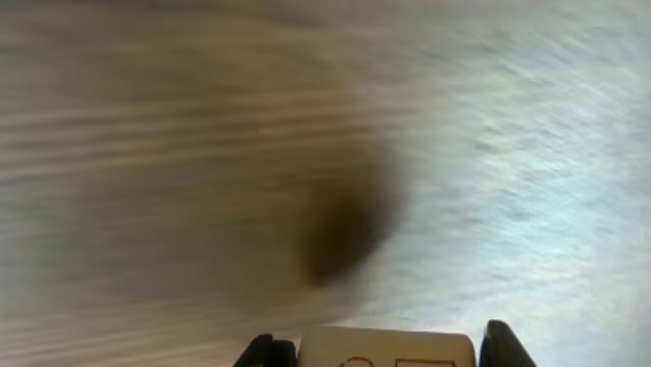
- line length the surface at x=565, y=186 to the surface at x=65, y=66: 9 cm
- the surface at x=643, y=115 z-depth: 10 cm
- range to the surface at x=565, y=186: 10 cm
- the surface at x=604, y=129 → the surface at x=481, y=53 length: 3 cm
